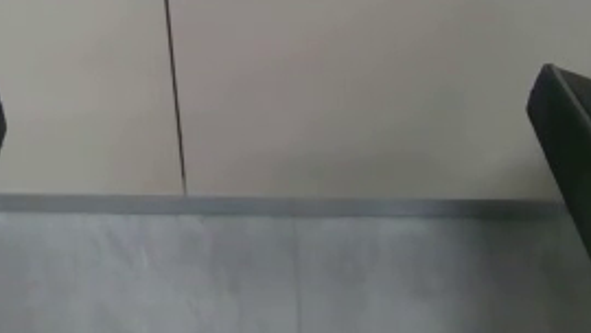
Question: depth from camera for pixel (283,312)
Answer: 763 mm.

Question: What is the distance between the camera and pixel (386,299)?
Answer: 785 mm.

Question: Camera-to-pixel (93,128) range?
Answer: 633 mm.

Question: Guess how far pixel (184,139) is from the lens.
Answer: 654 mm.

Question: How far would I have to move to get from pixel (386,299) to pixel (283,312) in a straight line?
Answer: 112 mm.

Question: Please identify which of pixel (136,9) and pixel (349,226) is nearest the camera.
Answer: Pixel (136,9).

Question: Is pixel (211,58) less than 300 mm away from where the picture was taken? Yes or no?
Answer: No.

